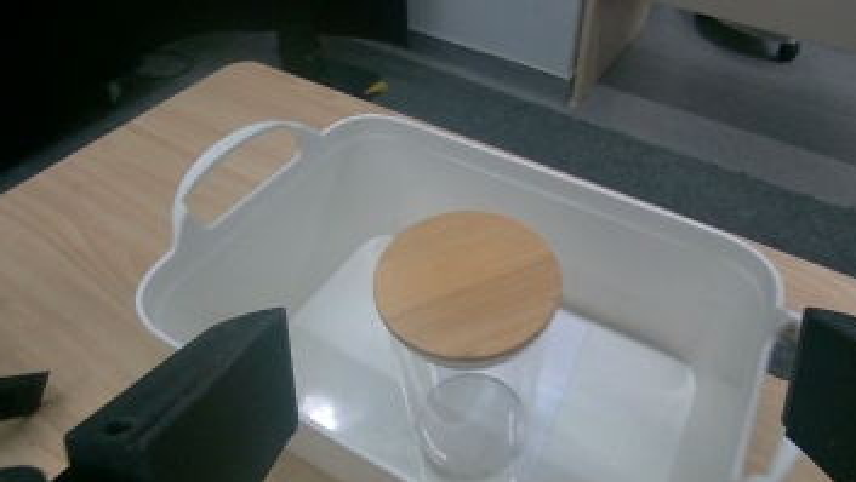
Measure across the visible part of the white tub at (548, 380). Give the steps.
True size: about 26.1 cm
Endpoints: (174, 242), (786, 468)
Apparent size = sqrt((786 - 174)^2 + (468 - 242)^2) = 652 px
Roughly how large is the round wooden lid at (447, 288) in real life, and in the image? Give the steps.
True size: about 6.5 cm
Endpoints: (374, 288), (558, 288)
Apparent size = 558 - 374 = 184 px
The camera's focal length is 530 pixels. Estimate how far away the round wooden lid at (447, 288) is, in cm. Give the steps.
Depth = focal length * true size / apparent size = 530 * 6.5 / 184 = 18.7 cm
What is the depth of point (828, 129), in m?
1.50
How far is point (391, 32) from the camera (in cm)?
158.9
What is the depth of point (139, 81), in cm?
159.3
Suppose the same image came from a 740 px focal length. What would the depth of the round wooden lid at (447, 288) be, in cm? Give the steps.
Depth = focal length * true size / apparent size = 740 * 6.5 / 184 = 26.1 cm
